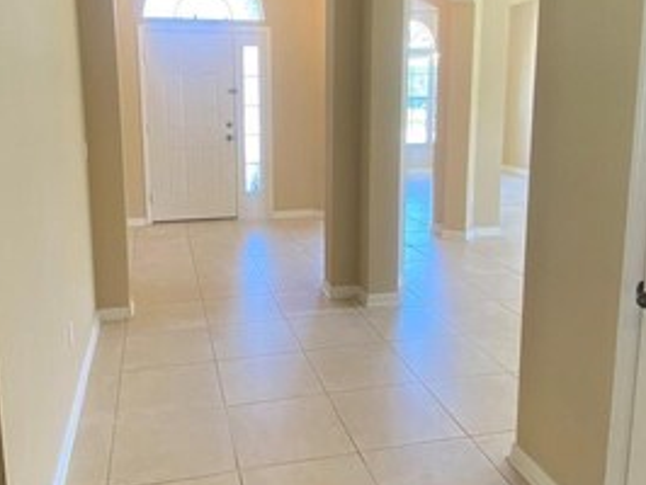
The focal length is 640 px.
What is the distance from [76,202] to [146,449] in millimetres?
1342

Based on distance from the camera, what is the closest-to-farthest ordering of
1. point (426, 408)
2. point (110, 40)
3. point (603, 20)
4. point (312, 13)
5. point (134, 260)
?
point (603, 20)
point (426, 408)
point (110, 40)
point (134, 260)
point (312, 13)

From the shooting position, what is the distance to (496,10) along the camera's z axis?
5894mm

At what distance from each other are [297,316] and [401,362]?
0.88 metres

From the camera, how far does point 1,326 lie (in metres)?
1.68

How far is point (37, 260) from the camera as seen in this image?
7.29ft

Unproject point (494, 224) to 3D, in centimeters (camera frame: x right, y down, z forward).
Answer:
(169, -22, 646)

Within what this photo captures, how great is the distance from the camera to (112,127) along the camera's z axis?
384 cm

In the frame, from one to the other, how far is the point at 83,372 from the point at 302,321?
4.51 feet

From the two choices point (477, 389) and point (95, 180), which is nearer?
point (477, 389)

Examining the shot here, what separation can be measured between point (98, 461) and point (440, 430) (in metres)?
1.44

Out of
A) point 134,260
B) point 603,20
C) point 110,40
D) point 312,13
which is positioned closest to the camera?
point 603,20

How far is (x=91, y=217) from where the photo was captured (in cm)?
393

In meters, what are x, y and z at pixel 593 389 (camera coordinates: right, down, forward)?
(0.87, 0.46, 2.17)

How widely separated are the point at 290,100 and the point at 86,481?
15.7 feet

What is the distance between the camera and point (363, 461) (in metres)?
2.68

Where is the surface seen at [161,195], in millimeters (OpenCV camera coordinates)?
(-1683, -520, 6580)

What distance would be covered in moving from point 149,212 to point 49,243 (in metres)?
4.21

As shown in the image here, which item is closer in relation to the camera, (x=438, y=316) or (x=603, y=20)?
(x=603, y=20)

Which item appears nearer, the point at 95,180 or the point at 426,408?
the point at 426,408

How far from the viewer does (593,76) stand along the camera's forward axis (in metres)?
2.01

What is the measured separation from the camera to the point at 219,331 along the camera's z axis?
156 inches

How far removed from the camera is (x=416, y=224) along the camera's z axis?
270 inches
